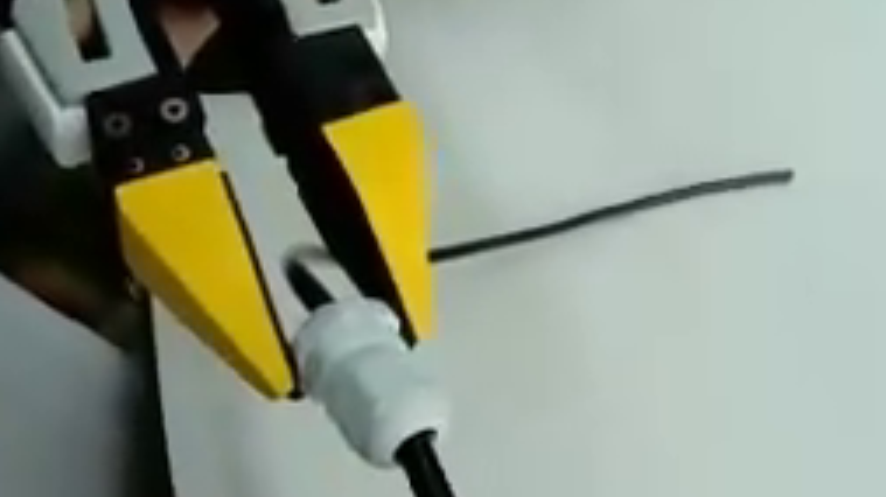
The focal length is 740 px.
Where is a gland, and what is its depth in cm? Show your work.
Pixel: (365, 369)
Endpoints: (325, 412), (408, 348)
Size in the image = √((408 - 325)² + (412 - 348)²) = 105 px
Actual size ≈ 1.9 cm
Distance = focal length × actual size / size in the image = 740 × 1.9 / 105 = 13.4 cm
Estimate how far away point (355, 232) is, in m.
0.15
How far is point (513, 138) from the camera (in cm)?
44.5
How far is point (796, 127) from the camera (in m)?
0.43
